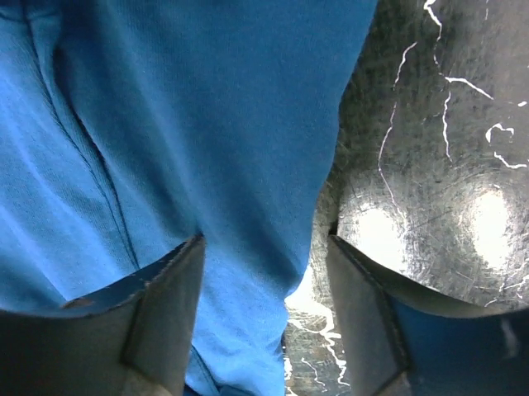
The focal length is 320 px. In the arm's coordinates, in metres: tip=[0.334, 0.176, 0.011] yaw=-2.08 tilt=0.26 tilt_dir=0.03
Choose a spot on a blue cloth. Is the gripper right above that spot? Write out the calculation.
Blue cloth: at (162, 121)
Where the gripper would land: (263, 243)
Offset right in the picture ~ -0.032 m
Offset up in the picture ~ 0.062 m
Picture right, in the arm's axes = (cos(yaw), sin(yaw)) = (cos(-2.08), sin(-2.08)) = (-0.487, -0.873)
Picture up, in the arm's axes = (-sin(yaw), cos(yaw)) = (0.873, -0.487)
Move = offset right * picture right + offset up * picture up = -0.032 * (-0.487, -0.873) + 0.062 * (0.873, -0.487) = (0.070, -0.002) m
Goal = tip + move = (0.334, 0.176) + (0.070, -0.002) = (0.404, 0.174) m
Distance to move = sqrt(0.070**2 + (-0.002)**2) = 0.070 m
Lined up (within 0.02 m)? 0.070 >= 0.02, so no
